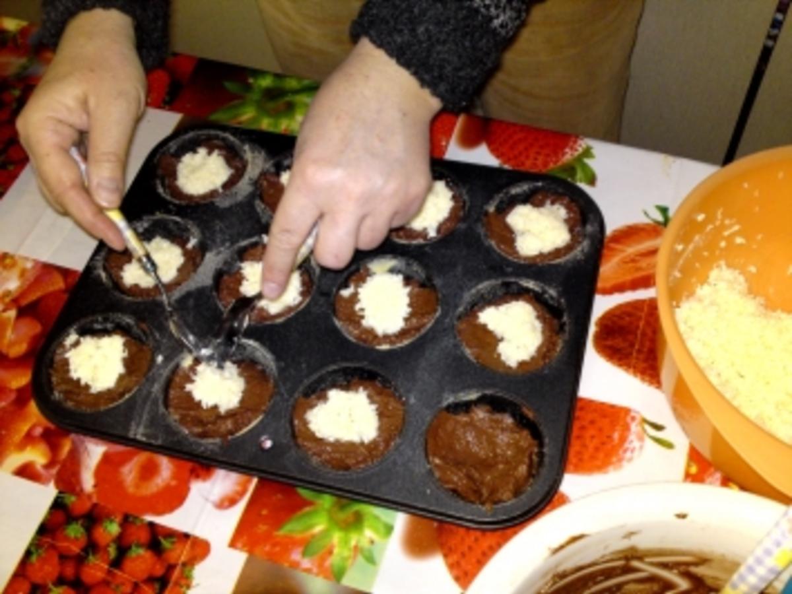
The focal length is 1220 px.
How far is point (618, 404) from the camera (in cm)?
76.2
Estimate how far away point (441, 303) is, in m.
0.798
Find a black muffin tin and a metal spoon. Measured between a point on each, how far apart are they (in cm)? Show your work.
Black muffin tin: pixel (330, 348), depth ≈ 78.8 cm
Metal spoon: pixel (143, 262), depth ≈ 80.6 cm
Gap in the image plane ≈ 13.7 cm
Depth gap = 80.6 - 78.8 = 1.8 cm
Straight-line distance = sqrt(gap in the image plane^2 + depth gap^2) = sqrt(13.7^2 + 1.8^2) = 13.8 cm
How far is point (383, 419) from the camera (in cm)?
76.3
